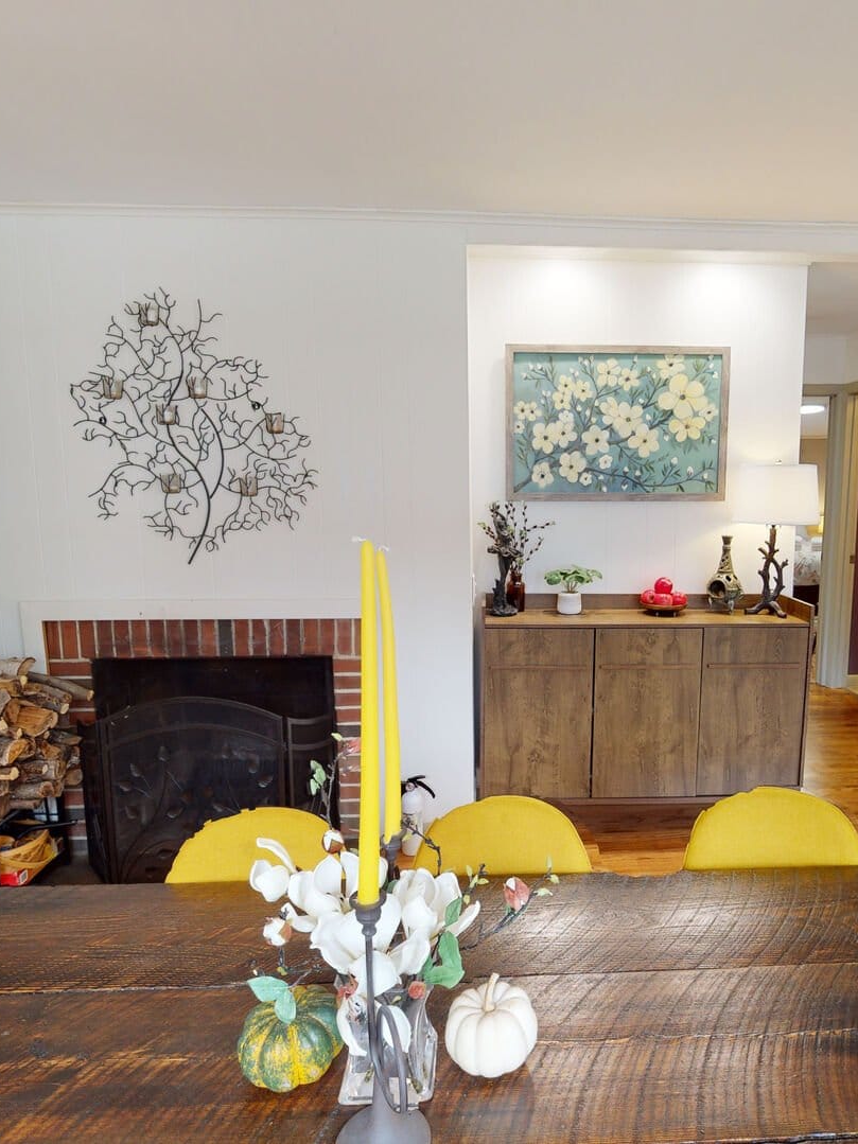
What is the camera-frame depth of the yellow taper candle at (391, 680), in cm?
84.1
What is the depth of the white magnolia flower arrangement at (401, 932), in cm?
85.5
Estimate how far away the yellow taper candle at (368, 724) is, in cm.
78.6
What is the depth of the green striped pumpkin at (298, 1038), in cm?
91.0
